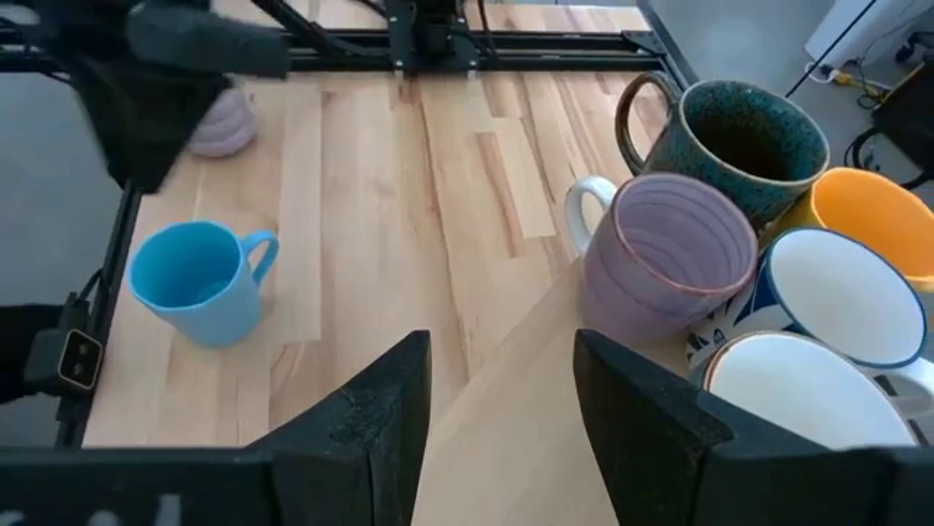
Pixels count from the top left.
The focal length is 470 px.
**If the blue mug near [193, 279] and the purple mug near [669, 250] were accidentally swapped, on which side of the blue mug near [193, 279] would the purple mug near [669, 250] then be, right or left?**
left

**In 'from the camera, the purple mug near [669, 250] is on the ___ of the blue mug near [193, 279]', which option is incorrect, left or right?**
left

